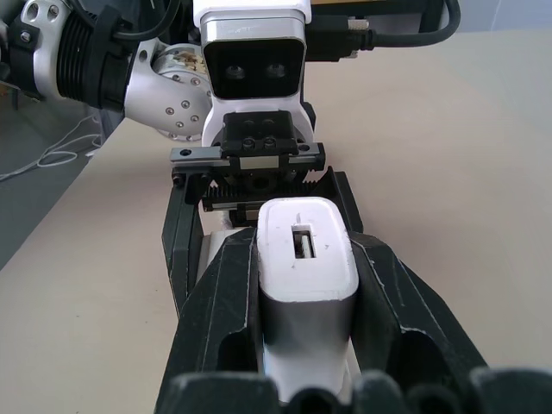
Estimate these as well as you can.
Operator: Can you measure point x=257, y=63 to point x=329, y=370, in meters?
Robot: Roughly 0.123 m
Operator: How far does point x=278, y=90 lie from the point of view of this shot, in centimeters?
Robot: Roughly 16.4 cm
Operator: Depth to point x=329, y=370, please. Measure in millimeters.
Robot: Roughly 88 mm
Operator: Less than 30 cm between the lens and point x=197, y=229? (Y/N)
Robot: Y
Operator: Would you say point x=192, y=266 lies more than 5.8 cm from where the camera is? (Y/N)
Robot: Y
